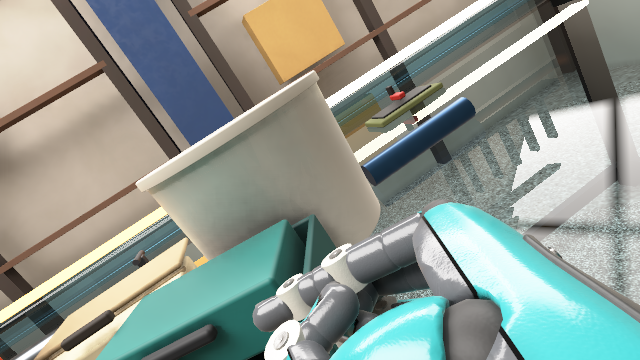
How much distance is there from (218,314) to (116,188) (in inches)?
83.62

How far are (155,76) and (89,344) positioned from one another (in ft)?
5.126

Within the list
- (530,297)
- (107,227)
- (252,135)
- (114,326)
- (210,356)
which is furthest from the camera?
(107,227)

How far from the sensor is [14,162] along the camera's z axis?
6.197ft

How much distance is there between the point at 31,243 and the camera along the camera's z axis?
1.961 m

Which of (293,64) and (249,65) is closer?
(293,64)

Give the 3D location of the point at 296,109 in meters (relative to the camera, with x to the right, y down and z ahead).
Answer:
(-0.018, -0.053, 0.275)

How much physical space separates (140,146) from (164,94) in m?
0.495

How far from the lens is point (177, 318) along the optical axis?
0.205 meters

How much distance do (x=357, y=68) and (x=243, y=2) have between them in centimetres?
75.9

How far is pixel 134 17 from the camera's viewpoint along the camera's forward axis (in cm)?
160.4

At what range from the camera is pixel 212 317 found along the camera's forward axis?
0.635 feet

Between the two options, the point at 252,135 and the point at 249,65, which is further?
the point at 249,65

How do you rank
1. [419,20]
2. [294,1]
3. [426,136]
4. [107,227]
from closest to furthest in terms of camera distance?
1. [426,136]
2. [294,1]
3. [107,227]
4. [419,20]

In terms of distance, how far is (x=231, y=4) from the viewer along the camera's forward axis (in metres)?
2.047

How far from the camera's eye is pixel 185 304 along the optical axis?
21.7 cm

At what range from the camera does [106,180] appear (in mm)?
2011

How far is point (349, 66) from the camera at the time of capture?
2270 millimetres

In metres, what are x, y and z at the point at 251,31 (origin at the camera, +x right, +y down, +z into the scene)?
(-0.353, -0.765, 1.901)

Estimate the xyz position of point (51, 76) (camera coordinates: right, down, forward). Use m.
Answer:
(-1.365, -0.526, 1.877)

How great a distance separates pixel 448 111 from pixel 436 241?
366mm

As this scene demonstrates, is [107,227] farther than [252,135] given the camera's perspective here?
Yes

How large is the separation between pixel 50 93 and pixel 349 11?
1622 millimetres
